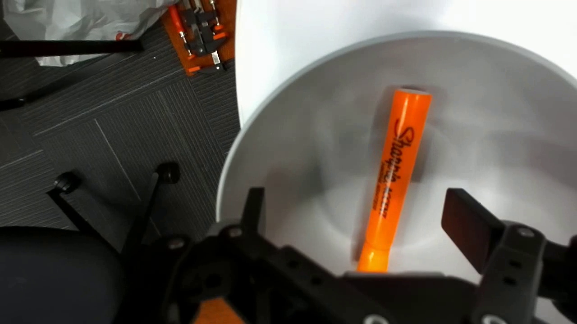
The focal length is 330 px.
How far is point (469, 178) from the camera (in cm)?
19.9
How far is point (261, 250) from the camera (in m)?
0.100
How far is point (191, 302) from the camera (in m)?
0.107
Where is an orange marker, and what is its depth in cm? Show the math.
Pixel: (396, 171)
Opposite edges: (376, 179), (408, 186)
Size in pixels = √((408 − 376)² + (186 − 179)²) = 33 px
Real size ≈ 1.8 cm
Distance from the camera = focal length × real size ÷ size in pixels = 330 × 1.8 ÷ 33 = 18.0 cm
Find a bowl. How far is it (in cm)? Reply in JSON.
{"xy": [288, 131], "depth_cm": 17.3}
